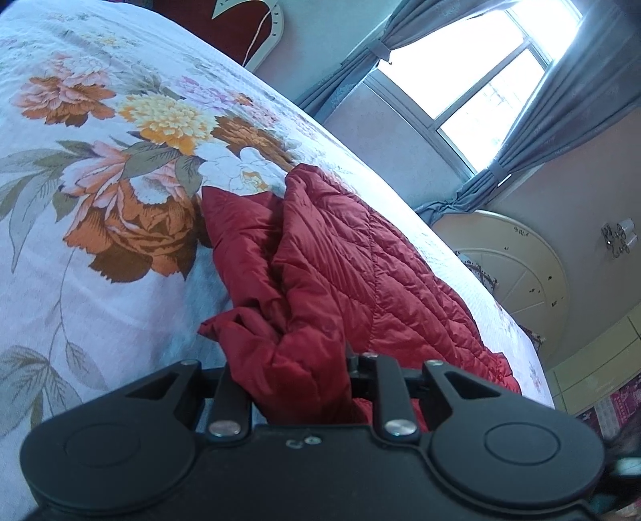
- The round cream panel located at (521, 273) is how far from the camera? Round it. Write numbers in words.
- one hundred sixty-seven centimetres
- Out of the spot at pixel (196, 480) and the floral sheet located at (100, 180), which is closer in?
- the spot at pixel (196, 480)
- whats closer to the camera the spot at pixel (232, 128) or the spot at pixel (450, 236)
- the spot at pixel (232, 128)
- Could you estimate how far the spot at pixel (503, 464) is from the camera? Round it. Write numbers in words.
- four centimetres
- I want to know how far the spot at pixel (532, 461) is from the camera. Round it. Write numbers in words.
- four centimetres
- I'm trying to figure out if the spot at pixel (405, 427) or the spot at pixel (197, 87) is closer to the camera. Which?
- the spot at pixel (405, 427)
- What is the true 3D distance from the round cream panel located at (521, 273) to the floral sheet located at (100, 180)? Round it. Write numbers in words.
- two hundred sixteen centimetres
